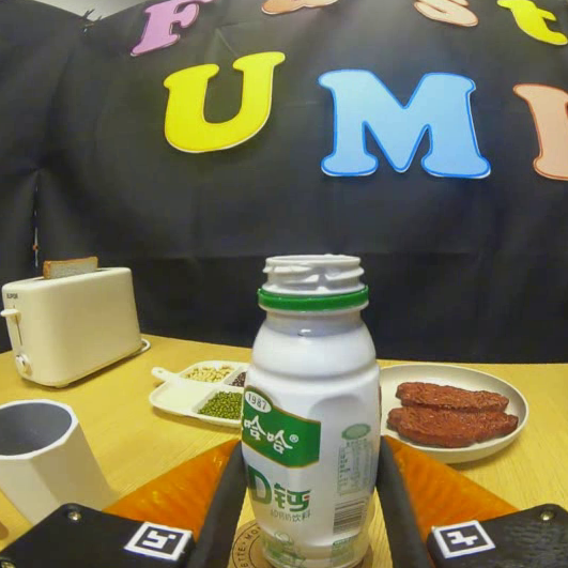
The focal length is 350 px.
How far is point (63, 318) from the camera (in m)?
0.42
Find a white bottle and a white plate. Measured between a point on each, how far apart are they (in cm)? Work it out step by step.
White bottle: at (310, 419), depth ≈ 10.2 cm
White plate: at (478, 443), depth ≈ 25.7 cm
Difference across the image ≈ 17.1 cm
Depth difference = 25.7 - 10.2 = 15.5 cm
Distance = √(difference across the image² + depth difference²) = √(17.1² + 15.5²) = 23.1 cm
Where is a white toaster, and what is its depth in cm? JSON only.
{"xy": [71, 325], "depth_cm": 43.7}
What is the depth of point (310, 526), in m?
0.11
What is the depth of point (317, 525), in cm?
11.0
